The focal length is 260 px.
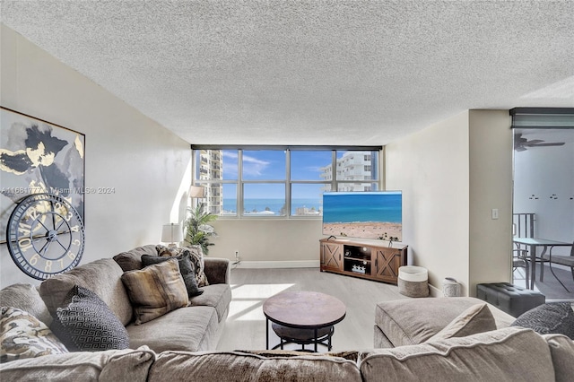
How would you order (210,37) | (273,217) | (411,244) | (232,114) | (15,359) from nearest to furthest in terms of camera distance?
(15,359) < (210,37) < (232,114) < (411,244) < (273,217)

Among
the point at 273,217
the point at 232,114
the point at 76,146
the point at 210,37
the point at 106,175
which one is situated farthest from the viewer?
the point at 273,217

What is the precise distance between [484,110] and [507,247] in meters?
1.65

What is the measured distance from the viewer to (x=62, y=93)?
2.05 m

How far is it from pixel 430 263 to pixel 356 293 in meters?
1.18

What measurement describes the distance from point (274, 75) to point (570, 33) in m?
1.95

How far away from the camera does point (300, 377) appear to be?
0.68 metres

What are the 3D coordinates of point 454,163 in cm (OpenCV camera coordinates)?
(213, -35, 334)

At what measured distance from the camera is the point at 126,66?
206cm

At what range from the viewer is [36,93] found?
182 cm

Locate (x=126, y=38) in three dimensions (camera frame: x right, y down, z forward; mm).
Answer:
(-1023, -977, 1675)

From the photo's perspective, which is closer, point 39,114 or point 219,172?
point 39,114

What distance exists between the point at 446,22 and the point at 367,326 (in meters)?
2.79

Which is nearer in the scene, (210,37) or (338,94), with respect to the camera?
(210,37)

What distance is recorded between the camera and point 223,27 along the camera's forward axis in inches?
61.9

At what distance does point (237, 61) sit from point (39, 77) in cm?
138

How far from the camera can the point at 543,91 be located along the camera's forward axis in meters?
2.54

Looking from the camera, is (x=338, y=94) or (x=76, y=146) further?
(x=338, y=94)

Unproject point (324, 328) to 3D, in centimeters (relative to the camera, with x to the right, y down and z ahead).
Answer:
(29, 108, 205)

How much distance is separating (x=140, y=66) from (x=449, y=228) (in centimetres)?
386

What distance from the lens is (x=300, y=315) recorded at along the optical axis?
2041 mm

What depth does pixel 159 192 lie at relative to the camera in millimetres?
3734

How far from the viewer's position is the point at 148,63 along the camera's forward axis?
2002 mm
